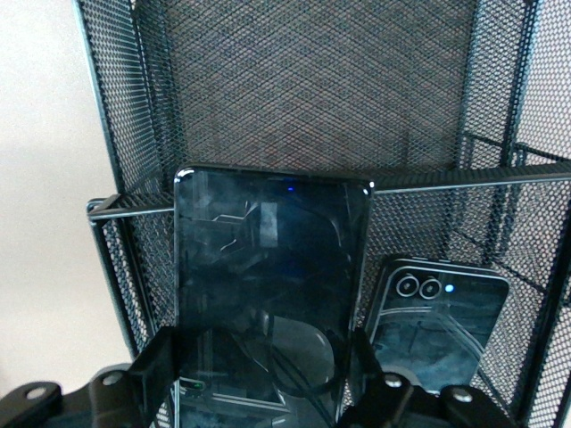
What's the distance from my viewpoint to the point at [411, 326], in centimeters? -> 19.1 cm.
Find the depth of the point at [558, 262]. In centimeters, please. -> 20.2 cm.
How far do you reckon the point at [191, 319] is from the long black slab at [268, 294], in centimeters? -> 3.4 cm.
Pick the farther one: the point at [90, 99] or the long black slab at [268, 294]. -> The point at [90, 99].
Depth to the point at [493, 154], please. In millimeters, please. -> 258 mm.
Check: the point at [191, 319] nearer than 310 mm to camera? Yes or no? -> Yes.
